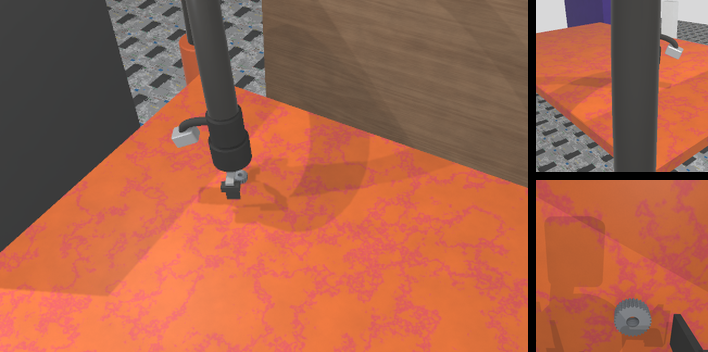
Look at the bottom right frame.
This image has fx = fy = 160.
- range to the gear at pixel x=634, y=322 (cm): 12
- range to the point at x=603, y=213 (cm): 10
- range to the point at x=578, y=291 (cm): 11
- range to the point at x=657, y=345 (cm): 13
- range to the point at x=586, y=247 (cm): 10
